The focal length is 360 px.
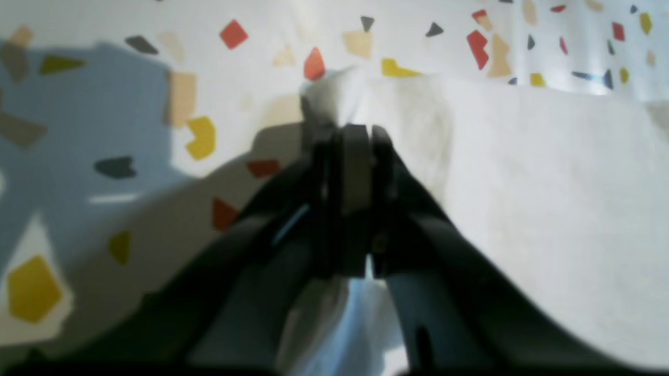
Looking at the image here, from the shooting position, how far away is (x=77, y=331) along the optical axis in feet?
0.362

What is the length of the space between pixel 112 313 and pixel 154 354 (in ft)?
0.250

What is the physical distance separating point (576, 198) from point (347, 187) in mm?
146

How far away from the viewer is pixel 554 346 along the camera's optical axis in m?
0.052

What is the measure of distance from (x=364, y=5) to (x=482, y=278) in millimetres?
135

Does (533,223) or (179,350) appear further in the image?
(533,223)

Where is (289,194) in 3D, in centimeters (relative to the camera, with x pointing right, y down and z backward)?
(-1.1, 0.2, -8.8)

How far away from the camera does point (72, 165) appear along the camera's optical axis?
11.3 cm

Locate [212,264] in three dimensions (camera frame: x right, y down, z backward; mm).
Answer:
(-23, 14, -69)

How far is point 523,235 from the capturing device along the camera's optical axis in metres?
0.165

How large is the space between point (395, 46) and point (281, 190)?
104 mm

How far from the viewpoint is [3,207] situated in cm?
10.6

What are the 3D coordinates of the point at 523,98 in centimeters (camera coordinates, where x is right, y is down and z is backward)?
(9.9, -4.7, -18.1)

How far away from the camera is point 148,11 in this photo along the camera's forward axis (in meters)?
0.122

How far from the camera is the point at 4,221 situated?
106 millimetres

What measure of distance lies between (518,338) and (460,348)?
1.1cm

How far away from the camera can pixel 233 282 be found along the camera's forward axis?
0.212ft

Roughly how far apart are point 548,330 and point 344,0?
0.478 feet

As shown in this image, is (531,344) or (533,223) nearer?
(531,344)

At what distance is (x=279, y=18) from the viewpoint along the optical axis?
0.139 metres
